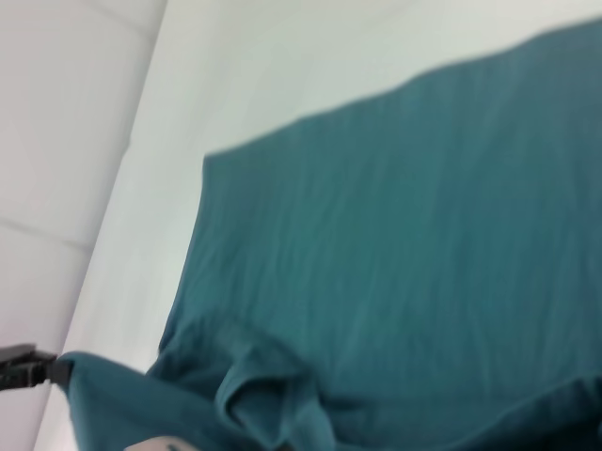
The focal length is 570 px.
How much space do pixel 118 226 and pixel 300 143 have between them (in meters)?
0.428

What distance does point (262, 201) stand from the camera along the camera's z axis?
56.8cm

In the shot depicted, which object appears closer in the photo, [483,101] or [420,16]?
[483,101]

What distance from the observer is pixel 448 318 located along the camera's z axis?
1.179 feet

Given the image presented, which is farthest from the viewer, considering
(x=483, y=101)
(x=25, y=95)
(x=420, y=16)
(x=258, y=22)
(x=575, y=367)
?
(x=25, y=95)

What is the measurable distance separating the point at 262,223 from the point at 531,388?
31.3 centimetres

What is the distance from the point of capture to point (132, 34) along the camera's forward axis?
987mm

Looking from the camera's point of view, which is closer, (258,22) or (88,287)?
(258,22)

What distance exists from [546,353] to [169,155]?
0.612m

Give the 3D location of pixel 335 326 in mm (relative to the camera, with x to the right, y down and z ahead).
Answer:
(22, 76, 433)

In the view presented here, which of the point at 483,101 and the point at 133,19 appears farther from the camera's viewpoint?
the point at 133,19

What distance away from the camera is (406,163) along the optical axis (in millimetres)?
431

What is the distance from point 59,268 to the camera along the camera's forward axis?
91.6cm

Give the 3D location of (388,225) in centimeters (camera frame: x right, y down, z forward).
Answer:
(6.1, -0.1, 42.4)

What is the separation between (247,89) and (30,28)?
43.6cm

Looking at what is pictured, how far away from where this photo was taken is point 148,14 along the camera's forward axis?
1.006m

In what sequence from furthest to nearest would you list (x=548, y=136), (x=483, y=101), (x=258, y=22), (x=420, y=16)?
1. (x=258, y=22)
2. (x=420, y=16)
3. (x=483, y=101)
4. (x=548, y=136)

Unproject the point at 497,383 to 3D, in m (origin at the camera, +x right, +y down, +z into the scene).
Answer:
(0.106, 0.088, 0.322)

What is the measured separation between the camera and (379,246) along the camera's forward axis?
426mm

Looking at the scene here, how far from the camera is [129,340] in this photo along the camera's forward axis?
0.715m

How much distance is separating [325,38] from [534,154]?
0.295 meters

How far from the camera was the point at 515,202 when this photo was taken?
347 millimetres

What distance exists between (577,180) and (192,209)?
0.469 m
